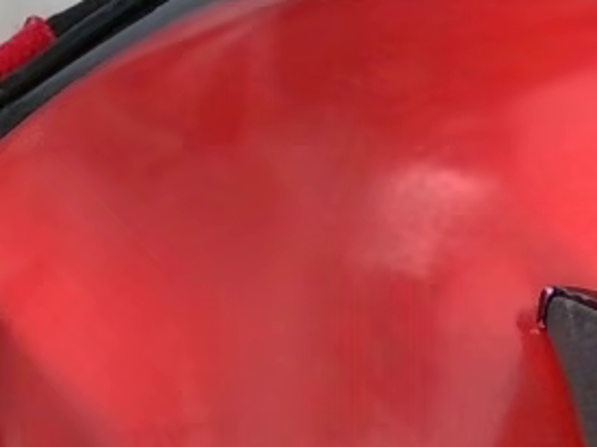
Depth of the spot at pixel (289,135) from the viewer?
about 11.3 cm
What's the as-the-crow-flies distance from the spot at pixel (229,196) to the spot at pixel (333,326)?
about 2.1 cm
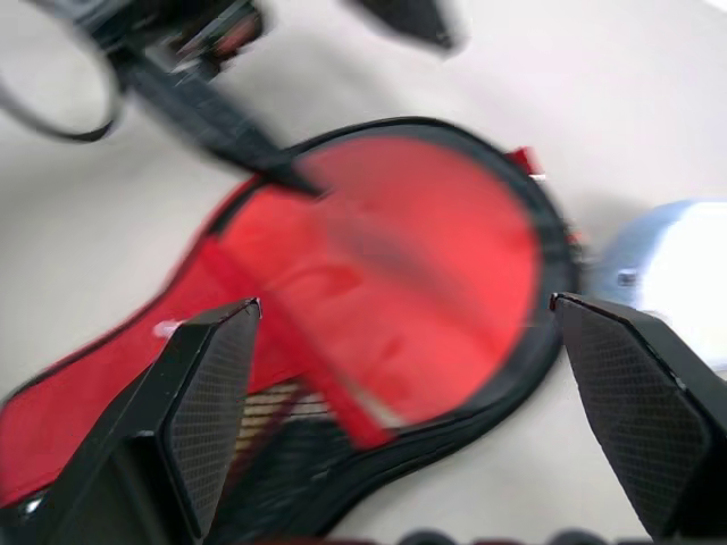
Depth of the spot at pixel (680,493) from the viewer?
about 6.3 cm
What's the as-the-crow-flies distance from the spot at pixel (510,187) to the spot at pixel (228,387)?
about 21.2 cm
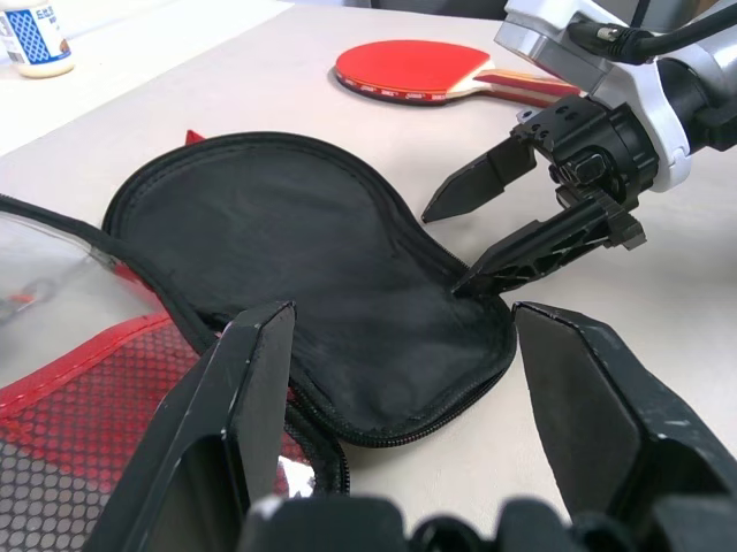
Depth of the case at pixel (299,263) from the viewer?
about 25.6 cm
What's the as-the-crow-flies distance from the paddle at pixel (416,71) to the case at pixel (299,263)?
about 29.1 cm
